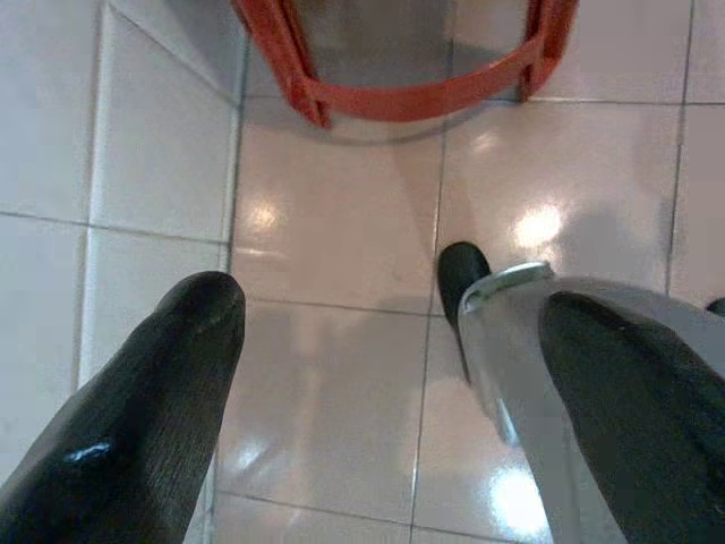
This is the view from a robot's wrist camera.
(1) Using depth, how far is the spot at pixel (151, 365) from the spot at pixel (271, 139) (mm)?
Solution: 622 millimeters
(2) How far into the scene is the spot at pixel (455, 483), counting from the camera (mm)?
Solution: 635 millimeters
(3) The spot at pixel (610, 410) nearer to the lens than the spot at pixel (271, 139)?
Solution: yes
